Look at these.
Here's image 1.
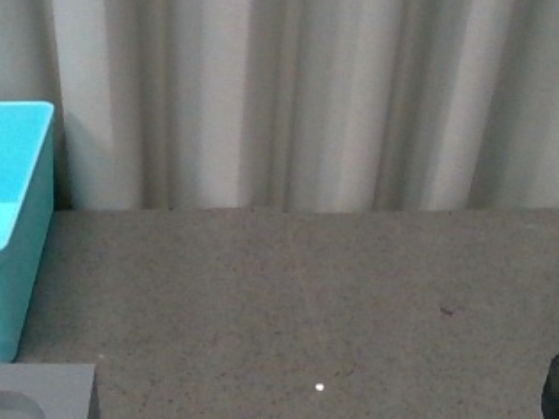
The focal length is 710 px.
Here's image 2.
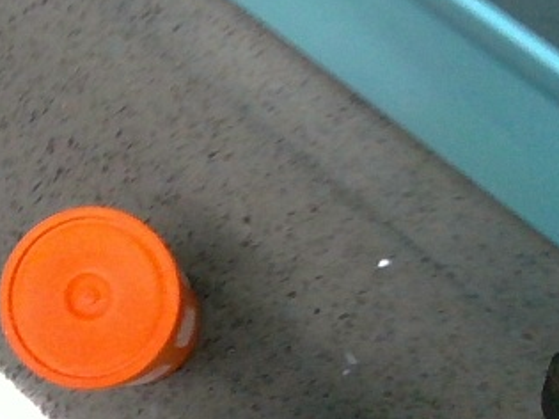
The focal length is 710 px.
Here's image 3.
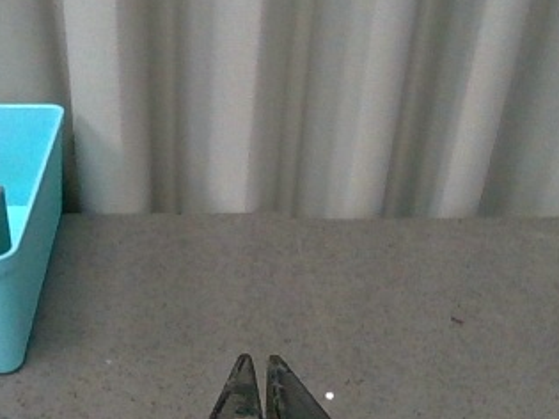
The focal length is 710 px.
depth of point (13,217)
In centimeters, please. roughly 61.3 cm
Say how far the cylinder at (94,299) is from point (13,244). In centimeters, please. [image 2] roughly 9.7 cm
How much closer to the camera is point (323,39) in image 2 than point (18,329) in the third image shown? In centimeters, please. 19.7 cm
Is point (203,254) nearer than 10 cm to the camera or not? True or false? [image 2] false
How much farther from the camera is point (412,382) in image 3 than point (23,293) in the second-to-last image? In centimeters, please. 31.7 cm
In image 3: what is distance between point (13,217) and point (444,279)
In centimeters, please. roughly 37.5 cm
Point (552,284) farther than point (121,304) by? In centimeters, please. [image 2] roughly 8.8 cm
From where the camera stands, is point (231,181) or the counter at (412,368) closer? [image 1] the counter at (412,368)
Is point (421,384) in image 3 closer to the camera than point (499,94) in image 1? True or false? true
